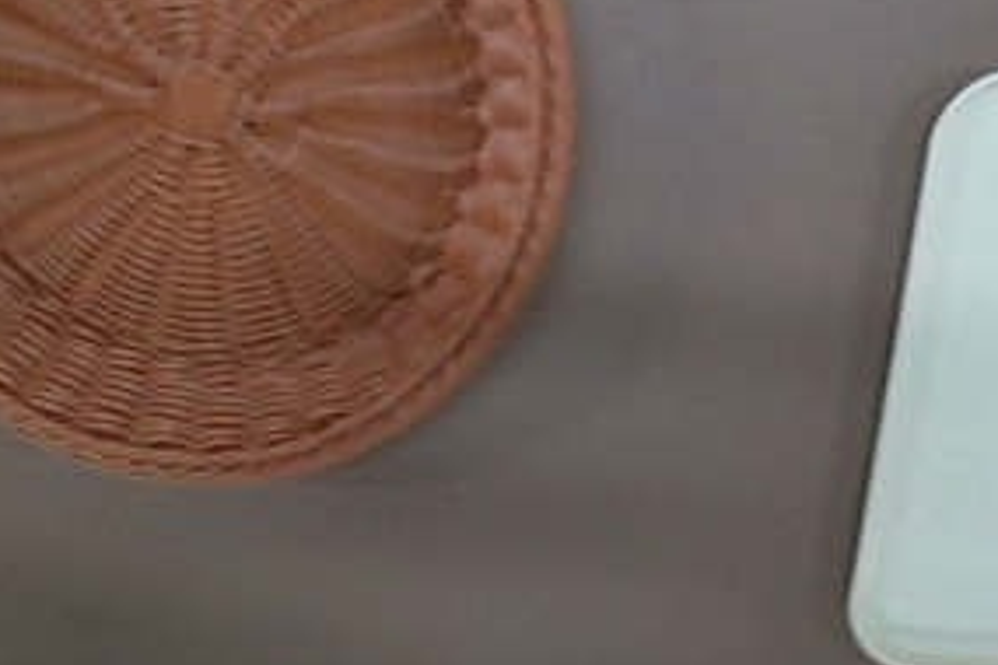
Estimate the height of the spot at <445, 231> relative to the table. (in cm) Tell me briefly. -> It's 1.7 cm up.
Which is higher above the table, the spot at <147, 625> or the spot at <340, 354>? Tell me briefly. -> The spot at <340, 354> is higher.
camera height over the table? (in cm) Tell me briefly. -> The camera is at 56.3 cm.
